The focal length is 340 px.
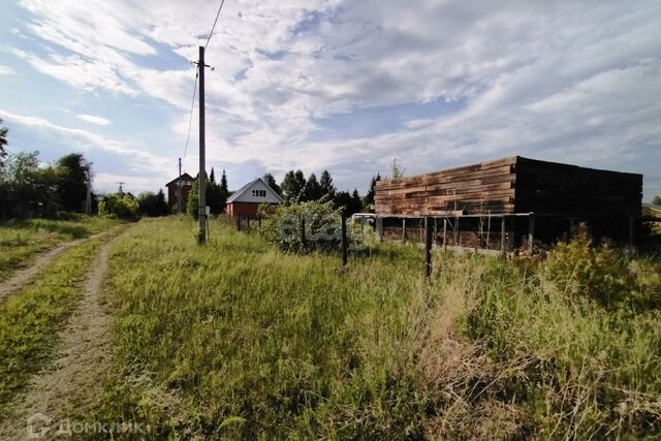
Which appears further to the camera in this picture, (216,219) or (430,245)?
(216,219)

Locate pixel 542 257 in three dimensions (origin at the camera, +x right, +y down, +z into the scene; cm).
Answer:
(378, 66, 603)

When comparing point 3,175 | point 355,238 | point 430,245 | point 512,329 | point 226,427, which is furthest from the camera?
point 3,175

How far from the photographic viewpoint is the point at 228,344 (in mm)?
4066

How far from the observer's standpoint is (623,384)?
2.95 meters

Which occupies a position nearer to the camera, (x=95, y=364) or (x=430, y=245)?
(x=95, y=364)

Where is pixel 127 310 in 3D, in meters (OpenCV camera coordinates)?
(-3.21, 1.42, 5.34)

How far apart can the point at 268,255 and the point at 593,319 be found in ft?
23.1

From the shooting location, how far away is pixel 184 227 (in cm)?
2292

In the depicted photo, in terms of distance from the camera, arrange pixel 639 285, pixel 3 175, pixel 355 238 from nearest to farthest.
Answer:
1. pixel 639 285
2. pixel 355 238
3. pixel 3 175

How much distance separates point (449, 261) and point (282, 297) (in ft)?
9.85

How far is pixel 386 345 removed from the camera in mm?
3564

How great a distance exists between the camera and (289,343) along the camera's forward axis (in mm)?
4035

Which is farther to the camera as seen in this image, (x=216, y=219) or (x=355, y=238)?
(x=216, y=219)

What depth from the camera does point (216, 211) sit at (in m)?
48.3

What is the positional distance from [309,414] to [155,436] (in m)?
1.26

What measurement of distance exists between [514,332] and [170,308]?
4.79 m

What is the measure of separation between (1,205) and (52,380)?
115ft

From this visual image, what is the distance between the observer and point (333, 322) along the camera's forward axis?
4.50m

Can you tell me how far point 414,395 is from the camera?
3041mm

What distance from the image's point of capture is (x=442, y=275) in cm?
498

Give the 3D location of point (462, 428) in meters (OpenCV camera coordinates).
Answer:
(1.07, 1.69, 2.76)

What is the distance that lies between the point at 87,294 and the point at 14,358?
2.88 meters
